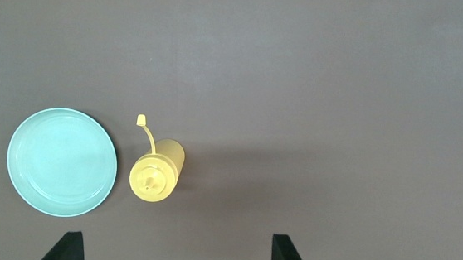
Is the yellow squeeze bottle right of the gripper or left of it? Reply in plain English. That's left.
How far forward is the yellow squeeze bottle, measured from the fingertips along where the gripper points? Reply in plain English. 25.1 cm in the pointing direction.
